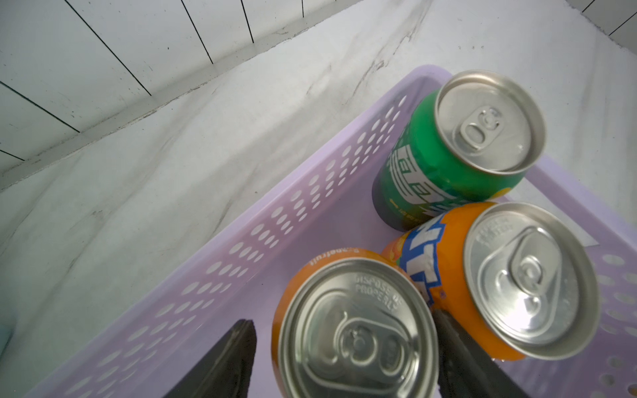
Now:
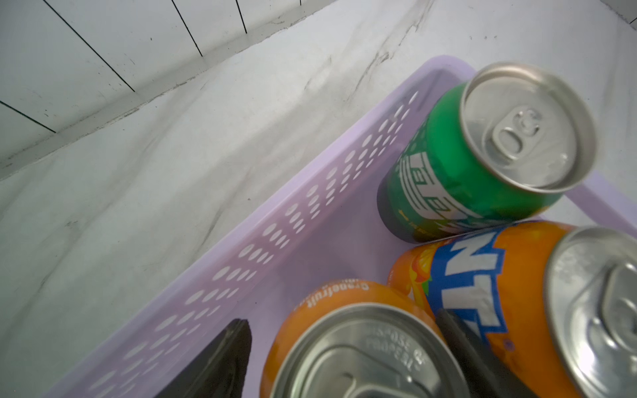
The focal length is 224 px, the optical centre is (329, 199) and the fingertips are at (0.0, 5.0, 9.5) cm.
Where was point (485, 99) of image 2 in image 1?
[456, 101]
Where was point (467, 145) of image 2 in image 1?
[440, 138]
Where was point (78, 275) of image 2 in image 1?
[103, 258]
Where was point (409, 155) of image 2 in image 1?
[397, 149]
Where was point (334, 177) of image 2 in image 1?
[333, 169]
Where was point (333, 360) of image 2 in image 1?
[328, 301]
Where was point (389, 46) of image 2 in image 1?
[384, 55]
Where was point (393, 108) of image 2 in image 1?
[384, 110]
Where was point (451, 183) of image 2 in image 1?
[429, 169]
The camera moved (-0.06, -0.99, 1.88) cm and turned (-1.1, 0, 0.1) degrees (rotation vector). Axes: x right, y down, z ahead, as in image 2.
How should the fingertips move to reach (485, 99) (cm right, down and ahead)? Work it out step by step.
Match in image 1: (456, 101)
Lens distortion: small
With the camera's turn undone = (456, 101) rotated by (1.1, 0, -0.1) degrees = (457, 96)
Shift in x = 457 − 485 = -28 px
Pixels from centre = 457 − 329 = 128 px
Depth = (focal length × move right − pixels from centre × move ahead) / shift = (224 × (-0.06) − 128 × 1.88) / (-28) = (-13.44 − 240.64) / (-28) = -254.08 / (-28) = 9.1 cm
Right of the camera ≈ 6.3 cm
Down from the camera ≈ -3.8 cm
From the fingertips = (right, down, depth) − fingertips = (6.3, -3.8, 9.1) − (0.0, 5.0, 9.5) = (6.3, -8.8, -0.4) cm
Would the fingertips close on that exact spot? no
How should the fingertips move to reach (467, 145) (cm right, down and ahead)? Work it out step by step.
Match in image 1: (440, 138)
Lens distortion: small
With the camera's turn undone = (440, 138) rotated by (1.1, 0, -0.1) degrees = (440, 133)
Shift in x = 440 − 467 = -27 px
Pixels from centre = 440 − 329 = 111 px
Depth = (focal length × move right − pixels from centre × move ahead) / shift = (224 × (-0.06) − 111 × 1.88) / (-27) = (-13.44 − 208.68) / (-27) = -222.12 / (-27) = 8.2 cm
Right of the camera = (x − centre x) × depth / focal length = (467 − 329) × 8.2 / 224 = 5.1 cm
Down from the camera = (y − centre y) × depth / focal length = (145 − 199) × 8.2 / 224 = -2.0 cm
From the fingertips = (right, down, depth) − fingertips = (5.1, -2.0, 8.2) − (0.0, 5.0, 9.5) = (5.1, -7.0, -1.3) cm
Would the fingertips close on that exact spot? no
